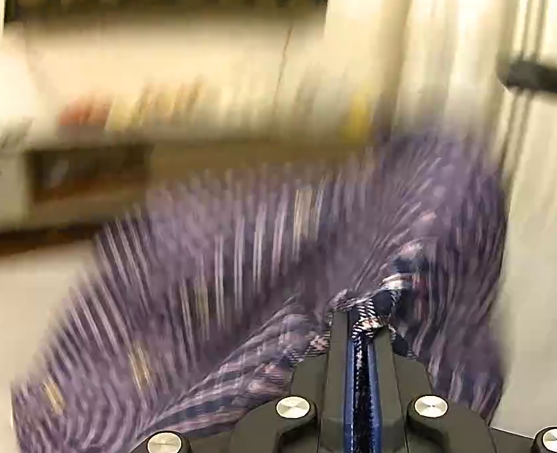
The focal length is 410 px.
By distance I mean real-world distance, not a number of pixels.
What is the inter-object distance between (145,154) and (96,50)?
0.538 metres

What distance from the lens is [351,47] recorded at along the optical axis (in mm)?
2048

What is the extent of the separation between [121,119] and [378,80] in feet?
4.531

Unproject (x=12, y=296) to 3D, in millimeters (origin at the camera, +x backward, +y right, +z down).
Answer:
(-512, -392, 100)

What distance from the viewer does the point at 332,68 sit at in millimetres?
2077

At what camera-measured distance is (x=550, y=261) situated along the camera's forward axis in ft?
2.275

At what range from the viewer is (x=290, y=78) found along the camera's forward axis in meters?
2.021

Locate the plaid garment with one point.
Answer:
[251, 255]

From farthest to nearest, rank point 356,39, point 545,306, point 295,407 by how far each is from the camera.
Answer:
point 356,39 > point 545,306 > point 295,407

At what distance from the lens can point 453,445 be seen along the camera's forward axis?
0.067 meters

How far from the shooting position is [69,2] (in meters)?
1.408

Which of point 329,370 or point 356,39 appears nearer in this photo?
point 329,370

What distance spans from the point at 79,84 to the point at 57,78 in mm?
110

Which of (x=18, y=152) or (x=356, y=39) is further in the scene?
(x=356, y=39)

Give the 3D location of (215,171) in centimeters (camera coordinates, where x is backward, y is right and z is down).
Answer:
(-168.2, -26.2, -22.1)

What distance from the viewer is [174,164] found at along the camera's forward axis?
5.282ft

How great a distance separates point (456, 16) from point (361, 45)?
1.750 feet

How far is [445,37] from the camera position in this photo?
1867 millimetres
